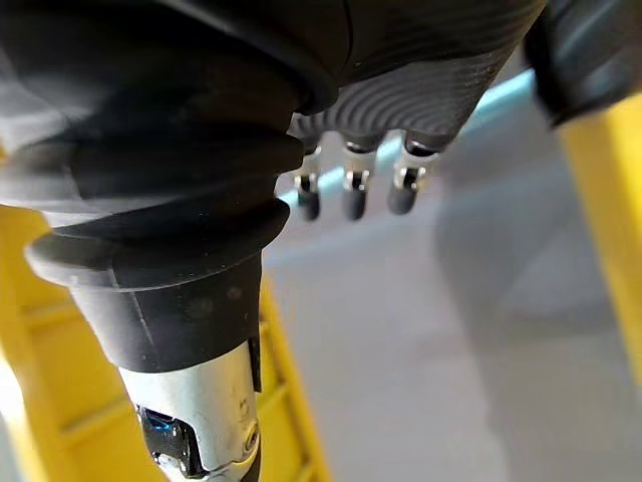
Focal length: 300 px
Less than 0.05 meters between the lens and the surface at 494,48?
no
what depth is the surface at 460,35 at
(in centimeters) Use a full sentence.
The surface at 460,35 lies at roughly 7.7 centimeters from the camera.
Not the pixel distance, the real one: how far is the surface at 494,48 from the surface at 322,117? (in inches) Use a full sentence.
The surface at 322,117 lies at a distance from the surface at 494,48 of about 2.0 inches.
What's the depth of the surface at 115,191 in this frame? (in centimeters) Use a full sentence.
The depth of the surface at 115,191 is 4.5 centimeters.
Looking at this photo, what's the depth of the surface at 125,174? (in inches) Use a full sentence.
The estimated depth of the surface at 125,174 from the camera is 1.8 inches.
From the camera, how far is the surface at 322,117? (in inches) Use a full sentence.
Measured from the camera, the surface at 322,117 is 4.1 inches away.
